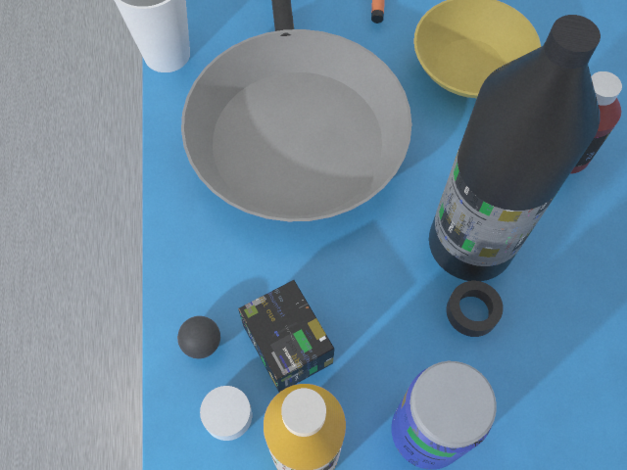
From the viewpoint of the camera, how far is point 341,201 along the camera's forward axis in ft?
2.386

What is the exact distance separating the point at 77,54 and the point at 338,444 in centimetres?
154.5

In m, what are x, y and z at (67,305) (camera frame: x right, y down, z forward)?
(-0.529, 0.150, 1.488)

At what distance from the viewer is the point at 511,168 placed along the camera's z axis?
503mm

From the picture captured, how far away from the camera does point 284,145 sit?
2.482 ft

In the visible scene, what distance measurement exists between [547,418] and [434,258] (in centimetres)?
18.4

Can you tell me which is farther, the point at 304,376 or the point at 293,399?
the point at 304,376

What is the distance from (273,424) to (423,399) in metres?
0.113

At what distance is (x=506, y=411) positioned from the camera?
639 millimetres

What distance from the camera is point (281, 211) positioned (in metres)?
0.722

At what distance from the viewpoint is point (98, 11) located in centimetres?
183.9

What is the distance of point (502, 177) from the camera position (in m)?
0.518

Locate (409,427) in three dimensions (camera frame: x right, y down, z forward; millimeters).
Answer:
(74, 147, 530)

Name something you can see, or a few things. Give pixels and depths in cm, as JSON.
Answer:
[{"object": "bottle", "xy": [517, 152], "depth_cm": 48.4}, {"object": "box", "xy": [287, 335], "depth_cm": 61.4}]

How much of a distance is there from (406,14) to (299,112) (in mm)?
195

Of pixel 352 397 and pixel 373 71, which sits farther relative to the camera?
pixel 373 71

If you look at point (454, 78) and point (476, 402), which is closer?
point (476, 402)

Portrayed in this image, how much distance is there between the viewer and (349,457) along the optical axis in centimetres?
62.1
